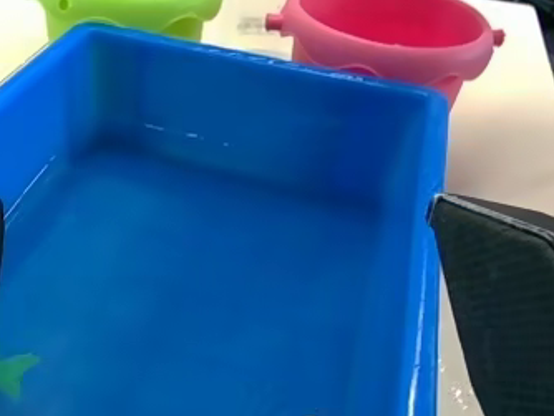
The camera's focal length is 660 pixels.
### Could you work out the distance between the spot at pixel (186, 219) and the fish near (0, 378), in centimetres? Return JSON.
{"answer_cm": 13.5}

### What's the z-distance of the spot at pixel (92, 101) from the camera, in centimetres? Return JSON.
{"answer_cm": 36.3}

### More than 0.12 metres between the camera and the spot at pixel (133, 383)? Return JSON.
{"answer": true}

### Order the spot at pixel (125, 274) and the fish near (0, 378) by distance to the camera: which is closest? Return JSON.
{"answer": "fish near (0, 378)"}

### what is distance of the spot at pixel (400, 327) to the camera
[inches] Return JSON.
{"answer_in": 8.3}

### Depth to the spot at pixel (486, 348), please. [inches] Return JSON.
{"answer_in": 3.4}

